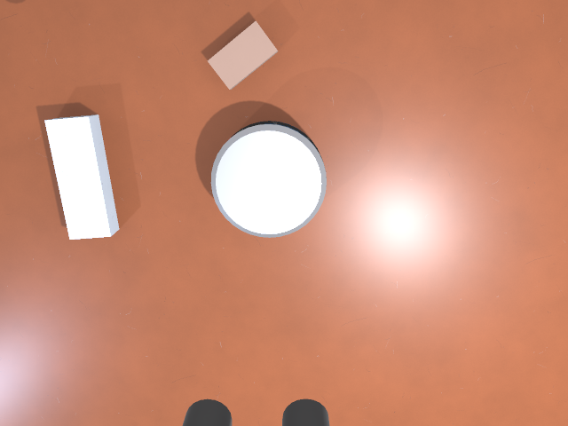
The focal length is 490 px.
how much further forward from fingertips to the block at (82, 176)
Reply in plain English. Still 242 millimeters.
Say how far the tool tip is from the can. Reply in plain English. approx 227 millimeters
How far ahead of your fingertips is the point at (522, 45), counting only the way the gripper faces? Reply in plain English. The point at (522, 45) is 261 millimeters ahead.
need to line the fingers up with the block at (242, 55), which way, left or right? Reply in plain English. The block at (242, 55)? left.
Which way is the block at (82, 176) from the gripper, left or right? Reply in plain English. Left for the block at (82, 176).
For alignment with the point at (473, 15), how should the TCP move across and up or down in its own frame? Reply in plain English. 143 millimeters to the right and 139 millimeters up to line up with the point at (473, 15).
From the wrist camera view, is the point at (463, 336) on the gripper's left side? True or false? false
